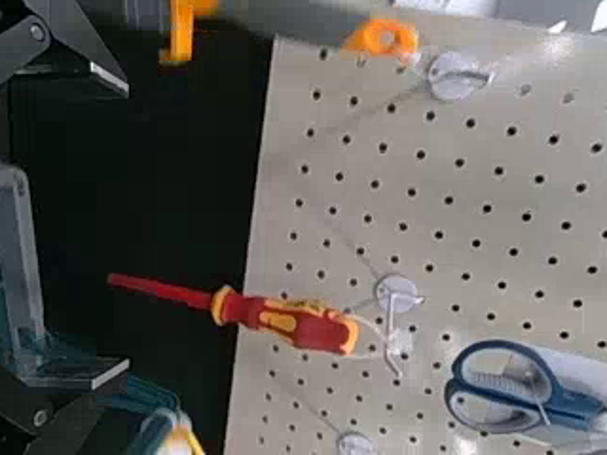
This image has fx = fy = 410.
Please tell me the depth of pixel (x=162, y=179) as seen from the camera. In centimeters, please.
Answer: about 38.1 centimeters
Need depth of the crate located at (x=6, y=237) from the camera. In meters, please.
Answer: about 0.271 meters
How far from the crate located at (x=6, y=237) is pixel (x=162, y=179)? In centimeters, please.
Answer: about 13.6 centimeters
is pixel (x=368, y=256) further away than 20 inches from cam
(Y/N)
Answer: N
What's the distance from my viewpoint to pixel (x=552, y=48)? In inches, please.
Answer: about 10.5 inches
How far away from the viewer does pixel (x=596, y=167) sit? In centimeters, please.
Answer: about 27.9 centimeters
